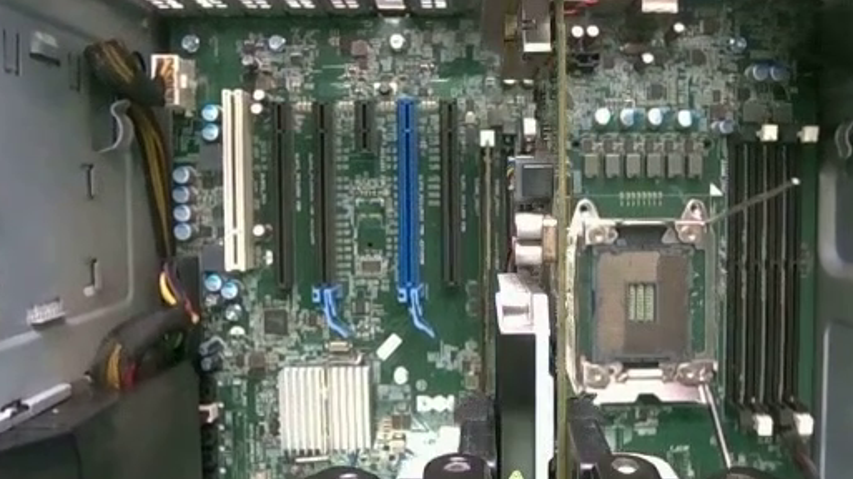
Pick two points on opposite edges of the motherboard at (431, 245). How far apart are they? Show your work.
Real size ≈ 30.8 cm
Opposite edges: (200, 261), (814, 221)
Apparent size = √((814 − 200)² + (261 − 221)²) = 615 px
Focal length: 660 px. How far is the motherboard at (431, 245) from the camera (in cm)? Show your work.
Depth = focal length × real size / apparent size = 660 × 30.8 / 615 = 33.1 cm
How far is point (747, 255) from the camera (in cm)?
33.1
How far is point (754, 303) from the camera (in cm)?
33.1
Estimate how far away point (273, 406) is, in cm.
32.4
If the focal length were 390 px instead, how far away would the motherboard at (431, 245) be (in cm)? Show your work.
Depth = focal length × real size / apparent size = 390 × 30.8 / 615 = 19.5 cm
